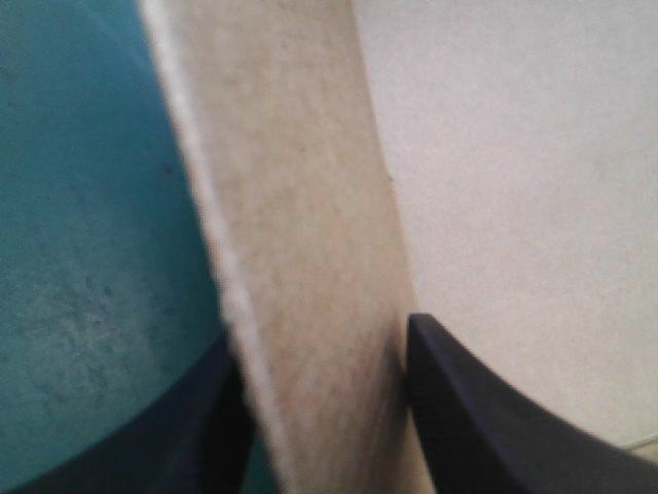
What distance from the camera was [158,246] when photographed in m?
0.145

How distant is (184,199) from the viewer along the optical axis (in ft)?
0.474

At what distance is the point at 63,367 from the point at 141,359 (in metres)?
0.022

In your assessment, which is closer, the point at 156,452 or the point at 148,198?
the point at 156,452

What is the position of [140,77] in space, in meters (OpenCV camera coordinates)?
(-0.049, -0.039, 0.137)

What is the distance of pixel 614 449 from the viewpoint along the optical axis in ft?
0.219

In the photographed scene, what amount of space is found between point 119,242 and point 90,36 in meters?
0.055

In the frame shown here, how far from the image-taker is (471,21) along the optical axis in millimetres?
144

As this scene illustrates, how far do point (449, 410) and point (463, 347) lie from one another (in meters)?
0.017

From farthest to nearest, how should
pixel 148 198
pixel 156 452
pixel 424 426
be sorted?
pixel 148 198
pixel 424 426
pixel 156 452

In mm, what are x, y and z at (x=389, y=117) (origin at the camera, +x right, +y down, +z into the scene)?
(19, -30, 147)

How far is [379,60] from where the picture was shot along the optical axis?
144 mm

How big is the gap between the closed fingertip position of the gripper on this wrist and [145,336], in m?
0.063

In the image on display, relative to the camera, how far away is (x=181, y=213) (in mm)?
145

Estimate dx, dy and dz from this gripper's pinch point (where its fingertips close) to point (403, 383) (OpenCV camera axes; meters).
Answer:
(0.018, 0.009, 0.009)

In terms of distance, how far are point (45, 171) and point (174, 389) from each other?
0.082 m

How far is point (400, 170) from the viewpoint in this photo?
0.493 ft

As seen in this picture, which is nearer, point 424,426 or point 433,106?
point 424,426

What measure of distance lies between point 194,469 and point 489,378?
0.050 metres

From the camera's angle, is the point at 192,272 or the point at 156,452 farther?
the point at 192,272

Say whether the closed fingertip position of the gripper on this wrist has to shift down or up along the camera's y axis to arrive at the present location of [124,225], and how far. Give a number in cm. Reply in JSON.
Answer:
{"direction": "up", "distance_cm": 3.0}

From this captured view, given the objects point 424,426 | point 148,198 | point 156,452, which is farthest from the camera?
point 148,198

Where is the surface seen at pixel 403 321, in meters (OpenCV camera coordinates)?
(0.022, 0.027, 0.140)

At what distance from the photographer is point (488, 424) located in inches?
2.88

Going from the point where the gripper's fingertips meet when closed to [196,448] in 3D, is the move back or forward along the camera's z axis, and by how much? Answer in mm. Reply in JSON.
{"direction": "back", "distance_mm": 50}

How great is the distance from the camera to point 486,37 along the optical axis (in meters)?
0.145

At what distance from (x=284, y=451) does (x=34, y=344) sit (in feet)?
0.353
